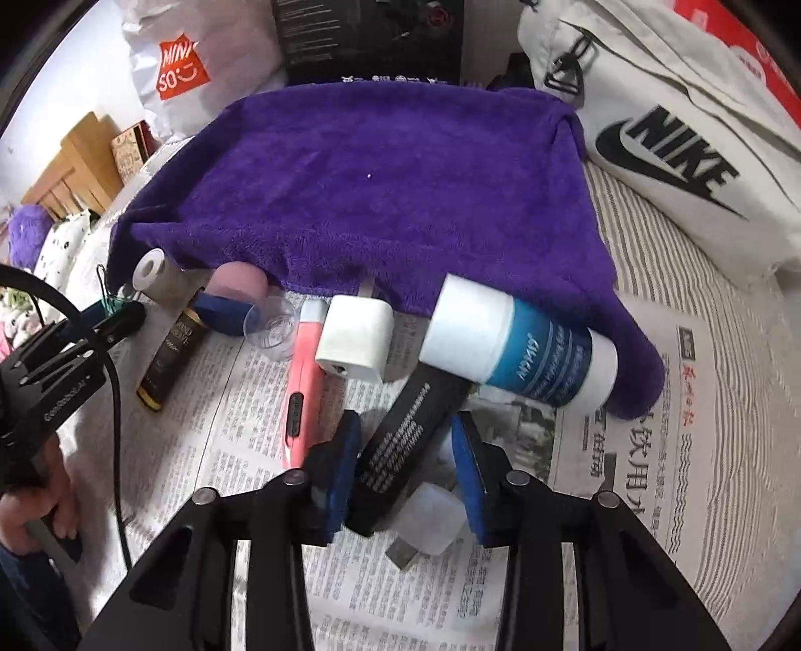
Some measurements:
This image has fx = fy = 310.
- Depth to the bottle @ (485, 335), please. Use metres. A rough figure will do.
= 0.10
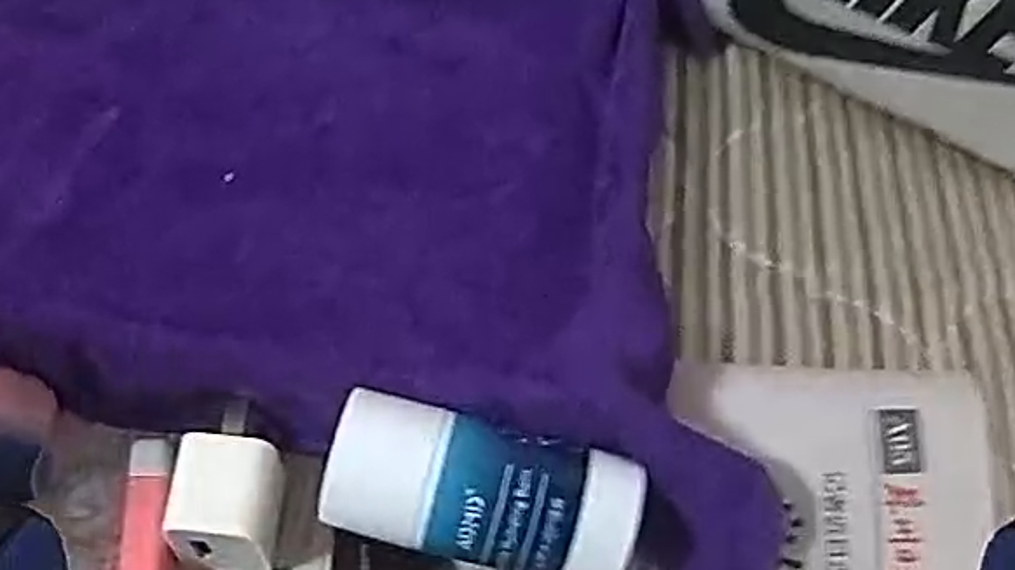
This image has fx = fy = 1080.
- Depth to the purple towel @ (157, 159), please. Use metres. A rough figure will do.
= 0.36
